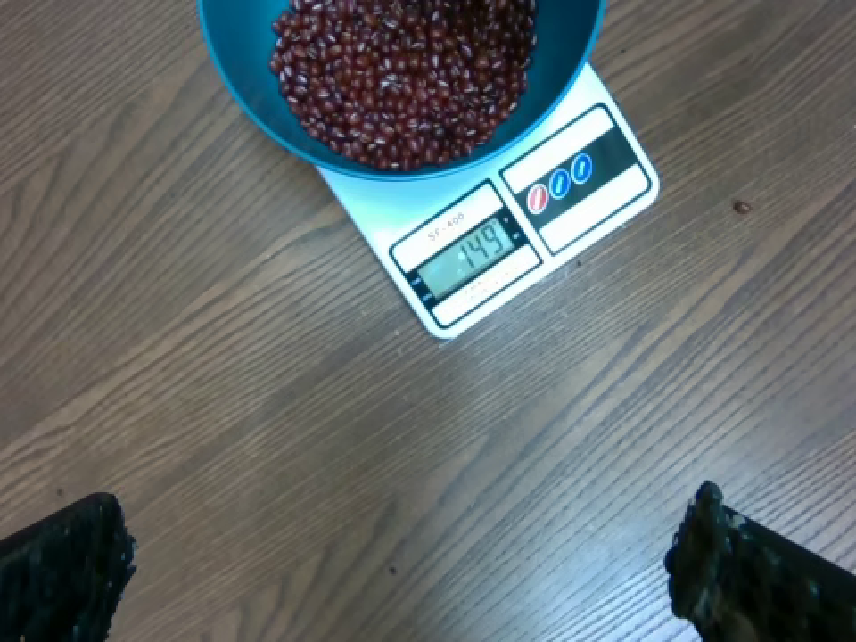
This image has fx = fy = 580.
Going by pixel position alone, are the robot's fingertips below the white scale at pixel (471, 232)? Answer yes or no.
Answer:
Yes.
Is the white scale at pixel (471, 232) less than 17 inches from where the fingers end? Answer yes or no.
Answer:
yes
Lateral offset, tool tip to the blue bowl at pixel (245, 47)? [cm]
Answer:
8 centimetres to the left or so.
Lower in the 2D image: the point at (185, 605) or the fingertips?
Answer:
In the 2D image, the point at (185, 605) appears lower than the fingertips.
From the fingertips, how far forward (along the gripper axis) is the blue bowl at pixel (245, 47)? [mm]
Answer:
225 millimetres more.
